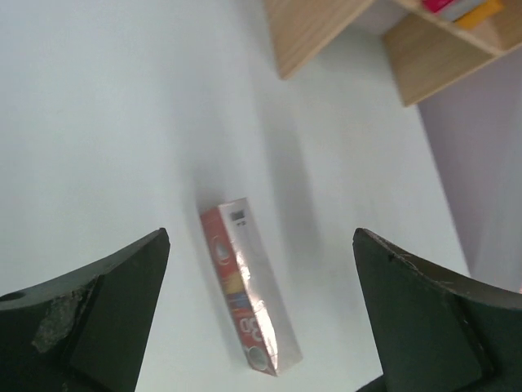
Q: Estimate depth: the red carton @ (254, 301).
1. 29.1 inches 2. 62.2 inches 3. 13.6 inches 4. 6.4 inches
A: 3. 13.6 inches
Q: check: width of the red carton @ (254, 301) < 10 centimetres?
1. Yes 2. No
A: 1. Yes
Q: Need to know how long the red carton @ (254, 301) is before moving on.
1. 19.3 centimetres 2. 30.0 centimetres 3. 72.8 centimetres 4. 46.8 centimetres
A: 1. 19.3 centimetres
